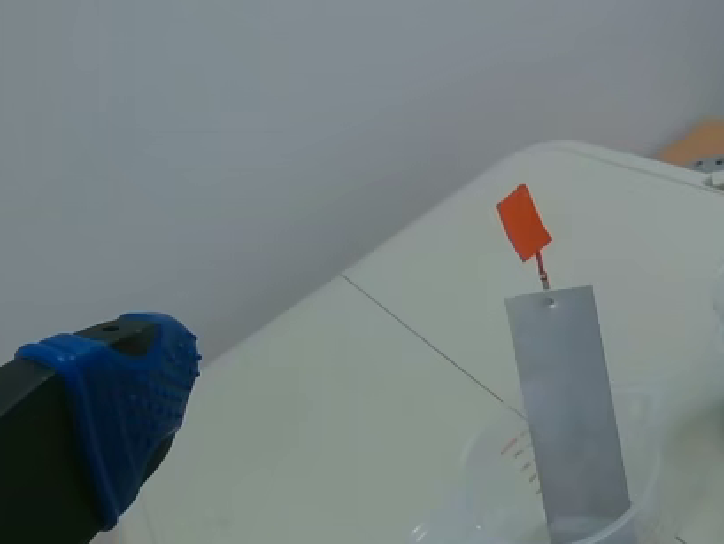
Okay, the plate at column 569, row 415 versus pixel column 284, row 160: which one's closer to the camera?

The plate at column 569, row 415, I think.

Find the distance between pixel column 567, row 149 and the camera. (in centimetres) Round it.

Roughly 71 centimetres.

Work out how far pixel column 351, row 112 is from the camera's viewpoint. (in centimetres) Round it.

Pixel column 351, row 112 sits about 76 centimetres away.

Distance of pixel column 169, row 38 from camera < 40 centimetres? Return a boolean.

false

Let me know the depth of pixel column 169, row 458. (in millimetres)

580 millimetres from the camera.

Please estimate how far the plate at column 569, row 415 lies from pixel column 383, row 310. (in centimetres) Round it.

That's roughly 33 centimetres.

